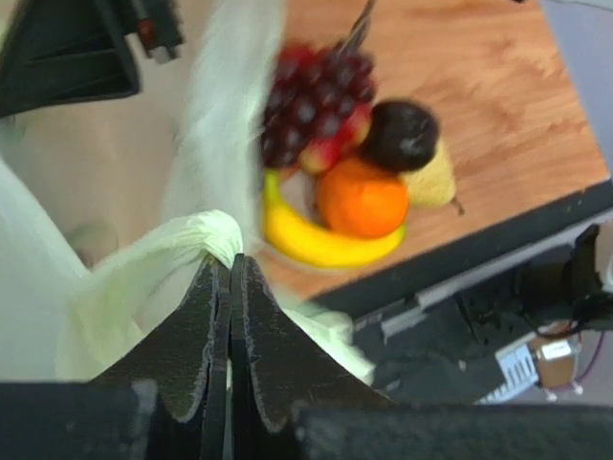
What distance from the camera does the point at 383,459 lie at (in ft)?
0.11

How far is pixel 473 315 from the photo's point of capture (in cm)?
65.6

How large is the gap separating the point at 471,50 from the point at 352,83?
33.3 cm

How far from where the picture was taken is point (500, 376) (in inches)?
26.09

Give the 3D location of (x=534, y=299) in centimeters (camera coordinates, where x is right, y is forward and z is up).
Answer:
(23.1, 67.4, -7.1)

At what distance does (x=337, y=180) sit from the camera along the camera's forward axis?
514 millimetres

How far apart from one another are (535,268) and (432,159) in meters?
0.22

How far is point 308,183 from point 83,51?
0.30 m

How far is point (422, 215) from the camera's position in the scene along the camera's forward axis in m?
0.66

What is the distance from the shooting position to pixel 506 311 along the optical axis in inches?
26.69

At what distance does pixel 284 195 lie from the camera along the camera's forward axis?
0.53 meters

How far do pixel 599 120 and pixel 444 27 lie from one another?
292 millimetres

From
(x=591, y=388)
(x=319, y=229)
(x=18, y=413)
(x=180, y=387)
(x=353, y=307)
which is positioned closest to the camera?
(x=18, y=413)

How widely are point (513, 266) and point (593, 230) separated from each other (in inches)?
4.63

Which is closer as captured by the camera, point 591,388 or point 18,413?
point 18,413

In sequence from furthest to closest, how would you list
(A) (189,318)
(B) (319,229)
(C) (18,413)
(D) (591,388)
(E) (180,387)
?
1. (D) (591,388)
2. (B) (319,229)
3. (A) (189,318)
4. (E) (180,387)
5. (C) (18,413)

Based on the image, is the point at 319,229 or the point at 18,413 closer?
the point at 18,413

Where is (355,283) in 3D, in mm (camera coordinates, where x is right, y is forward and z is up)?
(44, 599, -50)

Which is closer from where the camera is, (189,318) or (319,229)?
(189,318)

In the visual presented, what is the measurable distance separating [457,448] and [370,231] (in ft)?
1.57

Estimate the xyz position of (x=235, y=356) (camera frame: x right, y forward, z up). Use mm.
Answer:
(-11, 93, -19)

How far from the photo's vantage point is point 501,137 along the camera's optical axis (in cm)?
75.4

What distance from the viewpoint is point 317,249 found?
52.3cm
